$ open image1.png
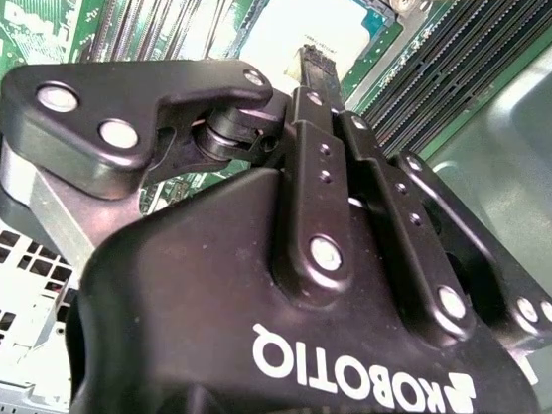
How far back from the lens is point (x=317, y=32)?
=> About 15.4 cm.
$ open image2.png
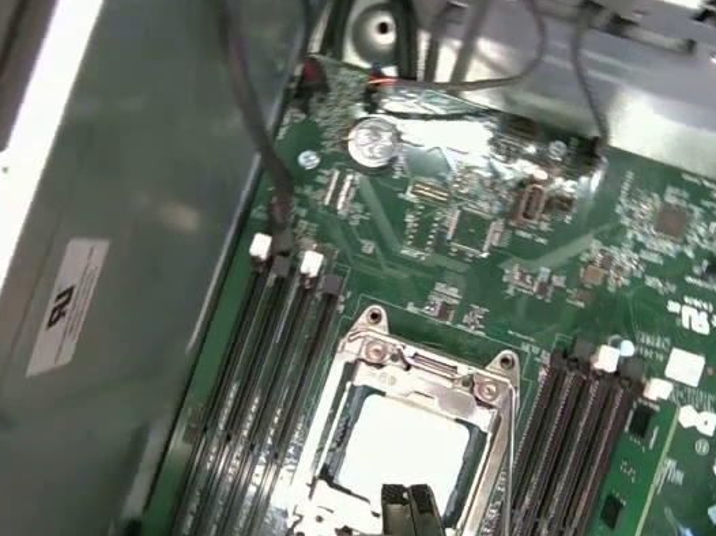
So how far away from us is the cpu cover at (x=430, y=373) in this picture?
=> About 21.3 cm.
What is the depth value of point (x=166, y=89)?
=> About 12.4 cm.
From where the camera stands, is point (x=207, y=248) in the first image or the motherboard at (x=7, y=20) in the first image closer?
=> Point (x=207, y=248) in the first image.
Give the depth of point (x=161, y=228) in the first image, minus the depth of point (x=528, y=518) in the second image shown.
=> -15.3 cm.
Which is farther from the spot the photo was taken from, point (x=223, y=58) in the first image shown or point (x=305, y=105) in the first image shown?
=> Point (x=223, y=58) in the first image shown.
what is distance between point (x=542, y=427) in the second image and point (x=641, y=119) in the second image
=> About 13.7 cm.
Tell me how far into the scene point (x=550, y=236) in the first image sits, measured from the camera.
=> About 14.1 cm.
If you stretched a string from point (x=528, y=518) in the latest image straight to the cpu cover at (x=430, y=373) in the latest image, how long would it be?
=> About 6.8 cm.
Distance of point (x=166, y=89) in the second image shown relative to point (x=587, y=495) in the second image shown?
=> About 20.5 cm.
